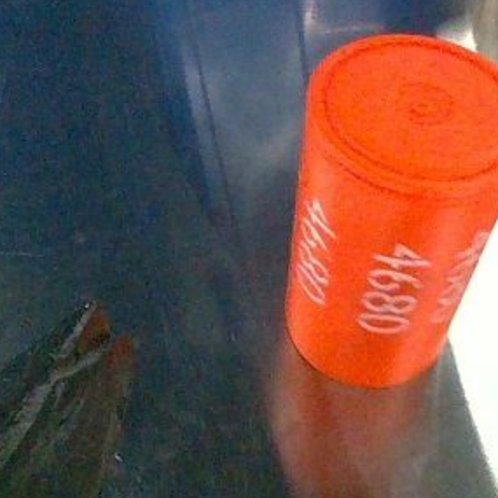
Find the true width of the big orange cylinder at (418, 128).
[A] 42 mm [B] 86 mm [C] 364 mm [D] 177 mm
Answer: A
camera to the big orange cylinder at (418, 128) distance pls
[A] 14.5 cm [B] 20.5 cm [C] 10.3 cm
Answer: A
